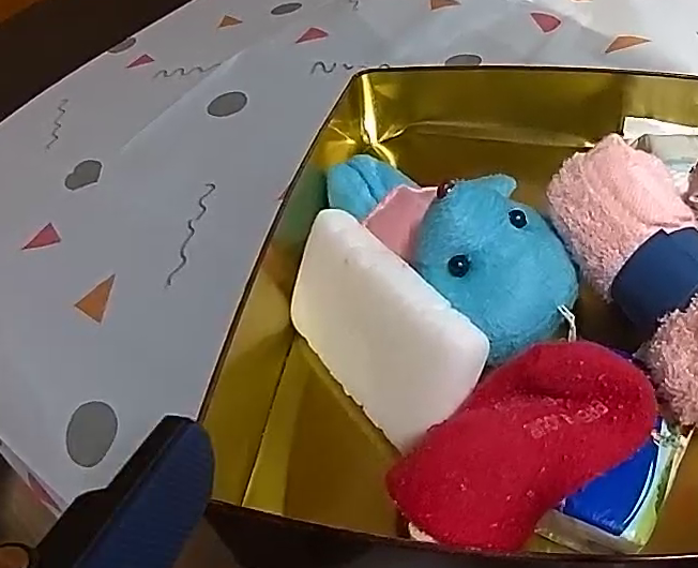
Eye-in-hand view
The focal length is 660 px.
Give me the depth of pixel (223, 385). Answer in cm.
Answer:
22.6 centimeters
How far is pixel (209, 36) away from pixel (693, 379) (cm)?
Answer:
52.0 centimeters
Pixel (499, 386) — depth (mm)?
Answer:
213 millimeters
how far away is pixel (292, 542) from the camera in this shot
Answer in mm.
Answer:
192 millimeters
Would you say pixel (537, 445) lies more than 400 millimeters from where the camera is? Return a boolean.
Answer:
False
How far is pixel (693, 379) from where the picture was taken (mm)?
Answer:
196 millimeters
